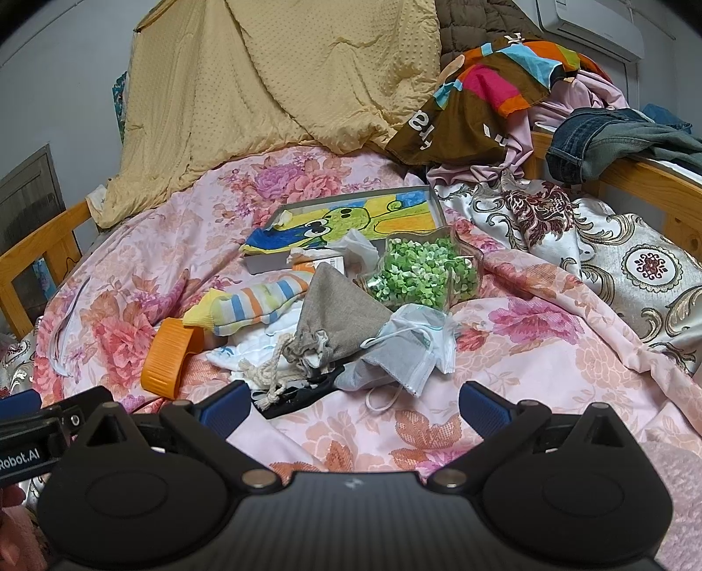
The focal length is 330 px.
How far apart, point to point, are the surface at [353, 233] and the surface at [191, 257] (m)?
0.357
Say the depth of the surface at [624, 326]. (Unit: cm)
27.5
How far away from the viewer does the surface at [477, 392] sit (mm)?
113
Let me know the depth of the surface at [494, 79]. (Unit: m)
0.539
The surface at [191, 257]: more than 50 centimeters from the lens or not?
Yep.
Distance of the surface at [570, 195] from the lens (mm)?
426
